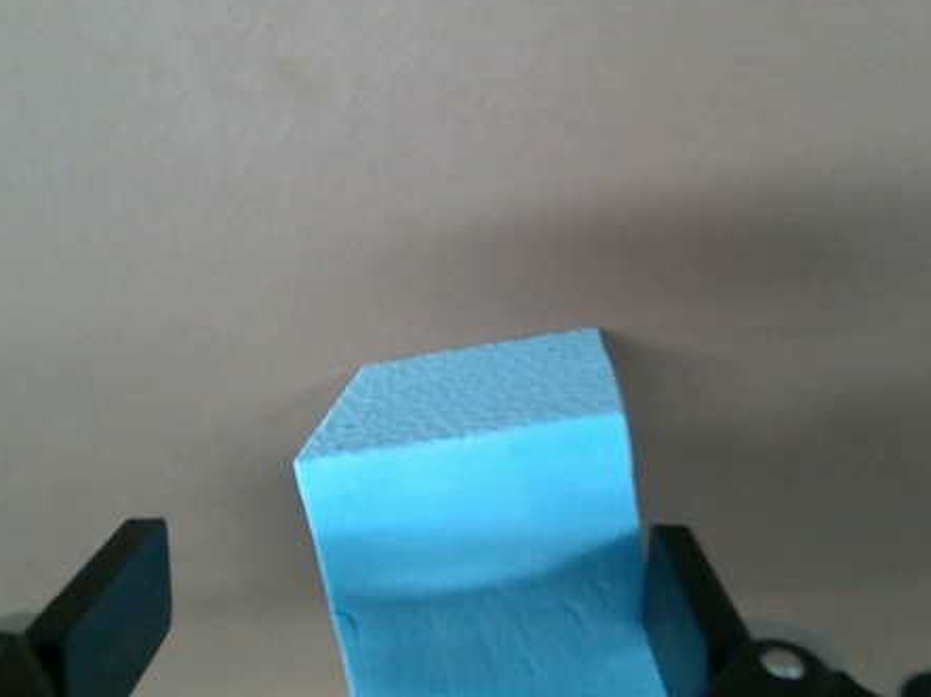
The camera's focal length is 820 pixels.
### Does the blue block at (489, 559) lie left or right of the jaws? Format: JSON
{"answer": "right"}

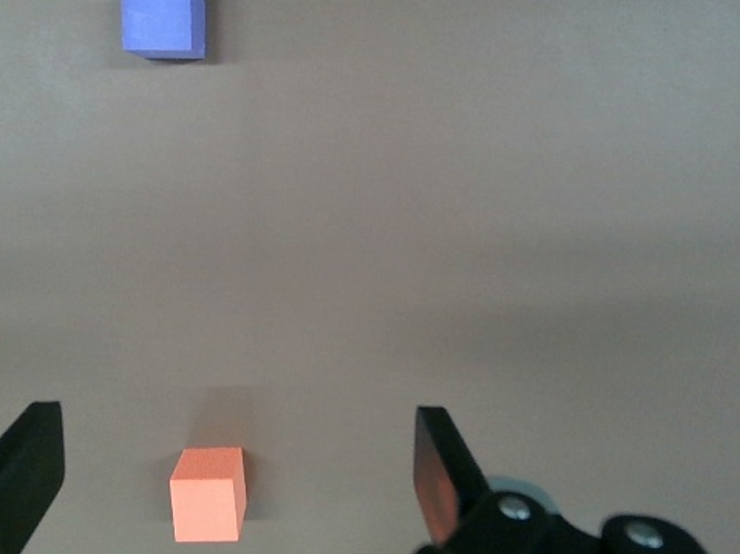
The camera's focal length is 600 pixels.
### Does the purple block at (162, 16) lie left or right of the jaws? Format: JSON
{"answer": "left"}

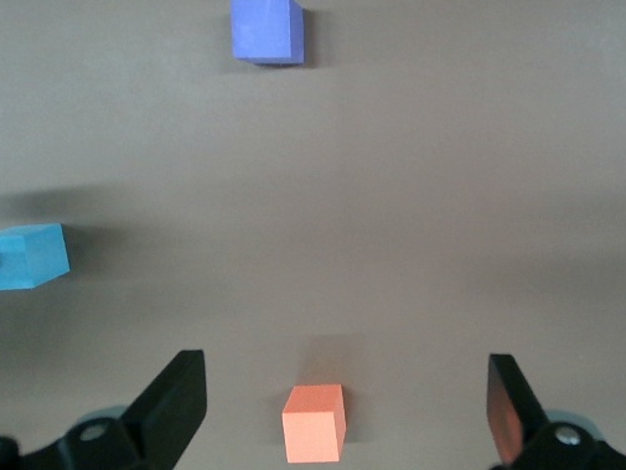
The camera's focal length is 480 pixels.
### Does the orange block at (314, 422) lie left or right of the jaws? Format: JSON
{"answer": "left"}

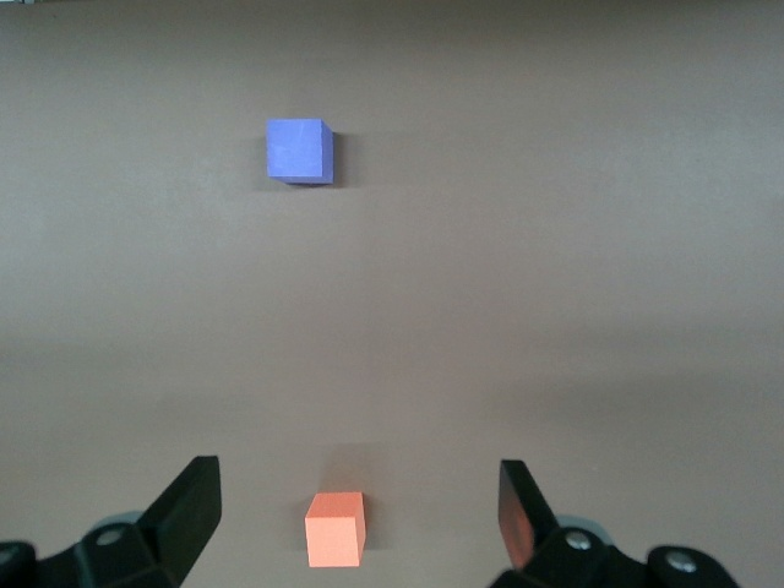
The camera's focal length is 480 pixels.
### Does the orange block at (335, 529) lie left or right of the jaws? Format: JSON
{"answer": "left"}

